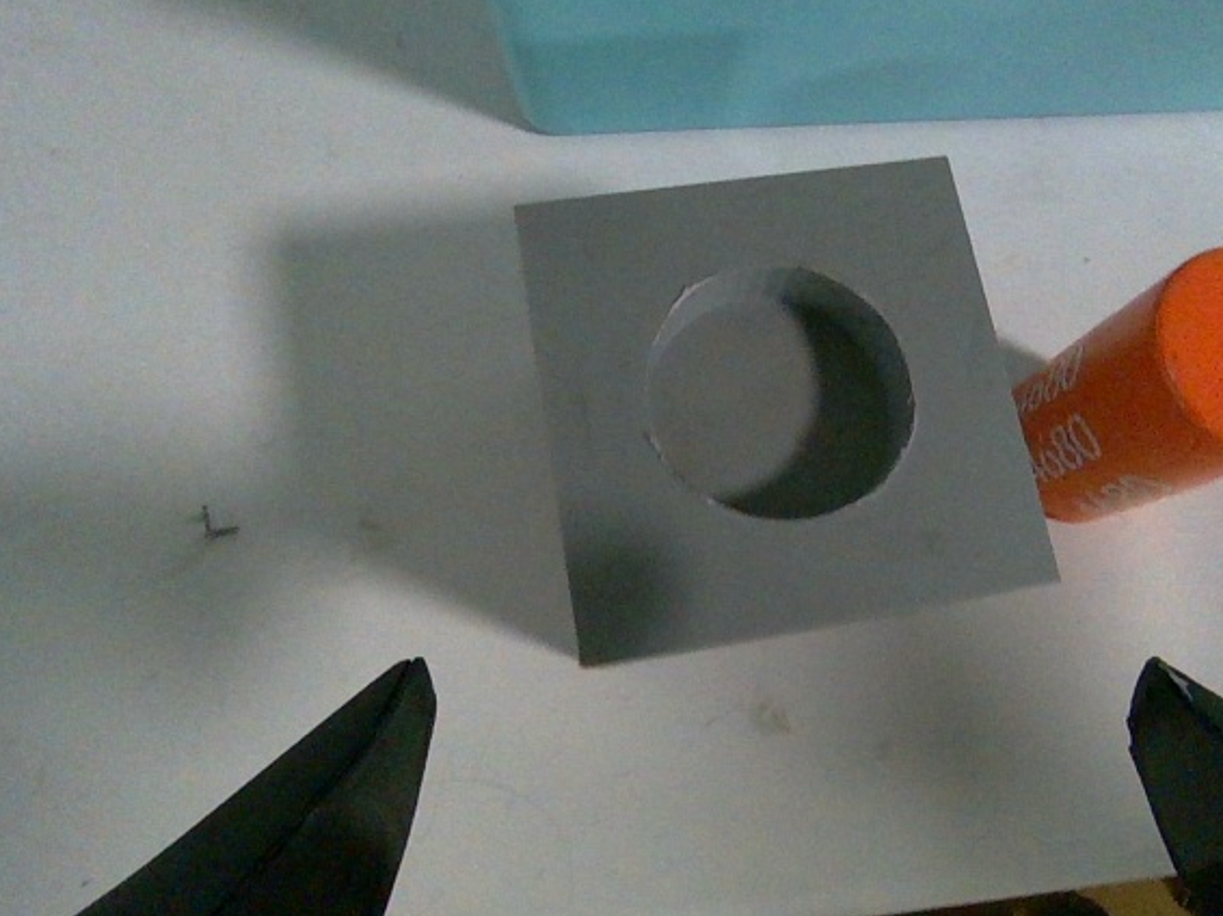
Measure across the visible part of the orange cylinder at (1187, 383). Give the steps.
True size ≈ 4.0 cm
Endpoints: (1156, 286), (1218, 477)
Size in the image = sqrt((1218 - 1156)^2 + (477 - 286)^2) = 201 px
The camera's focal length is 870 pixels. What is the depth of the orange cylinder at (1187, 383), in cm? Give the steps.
Depth = focal length * true size / size in the image = 870 * 4.0 / 201 = 17.3 cm
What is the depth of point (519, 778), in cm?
21.0
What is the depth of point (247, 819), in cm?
7.3
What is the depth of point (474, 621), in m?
0.218
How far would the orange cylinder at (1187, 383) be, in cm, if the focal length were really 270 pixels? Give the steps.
Depth = focal length * true size / size in the image = 270 * 4.0 / 201 = 5.4 cm
